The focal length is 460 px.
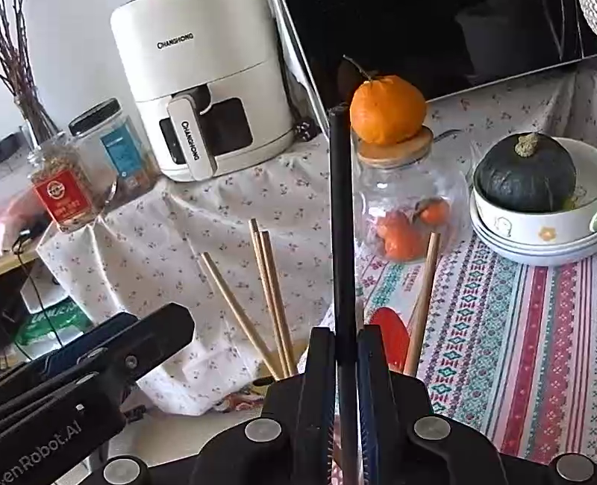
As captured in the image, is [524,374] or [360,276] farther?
[360,276]

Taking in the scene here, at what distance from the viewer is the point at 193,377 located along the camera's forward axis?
2.361ft

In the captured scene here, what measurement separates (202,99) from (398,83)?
0.284 metres

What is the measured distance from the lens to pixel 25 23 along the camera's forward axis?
2.475 feet

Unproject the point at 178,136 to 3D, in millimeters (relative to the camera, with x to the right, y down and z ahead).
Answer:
(-157, -136, 574)

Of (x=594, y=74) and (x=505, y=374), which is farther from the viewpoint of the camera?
(x=594, y=74)

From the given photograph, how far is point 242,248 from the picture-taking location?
2.337 ft

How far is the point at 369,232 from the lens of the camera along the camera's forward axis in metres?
0.538

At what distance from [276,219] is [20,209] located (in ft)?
1.812

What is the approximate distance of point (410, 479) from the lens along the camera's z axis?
0.220 ft

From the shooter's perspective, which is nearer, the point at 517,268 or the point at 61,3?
the point at 517,268

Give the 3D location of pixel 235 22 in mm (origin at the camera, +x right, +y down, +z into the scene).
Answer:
(-91, -295, 570)

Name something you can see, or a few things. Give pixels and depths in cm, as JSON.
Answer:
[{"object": "black chopstick", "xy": [342, 236], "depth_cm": 13.1}]

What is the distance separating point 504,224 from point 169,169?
19.13 inches

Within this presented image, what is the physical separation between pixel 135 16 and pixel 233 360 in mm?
526

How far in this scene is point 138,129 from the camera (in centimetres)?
70.2

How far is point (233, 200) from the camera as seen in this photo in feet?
2.205

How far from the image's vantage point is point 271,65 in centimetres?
62.5
